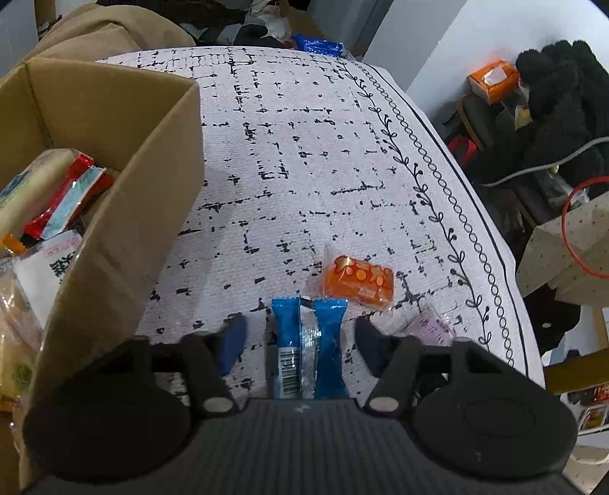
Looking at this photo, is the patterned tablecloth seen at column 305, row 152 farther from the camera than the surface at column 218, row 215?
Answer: yes
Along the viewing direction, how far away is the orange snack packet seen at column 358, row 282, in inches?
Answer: about 6.4 inches
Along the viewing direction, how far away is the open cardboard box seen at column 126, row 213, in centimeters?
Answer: about 8.5 centimeters
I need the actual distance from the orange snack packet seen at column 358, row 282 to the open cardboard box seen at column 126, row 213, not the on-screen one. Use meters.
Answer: about 0.127 meters
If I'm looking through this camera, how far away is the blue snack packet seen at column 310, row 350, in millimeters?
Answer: about 138 millimeters
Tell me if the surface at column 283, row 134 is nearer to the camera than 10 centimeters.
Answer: no
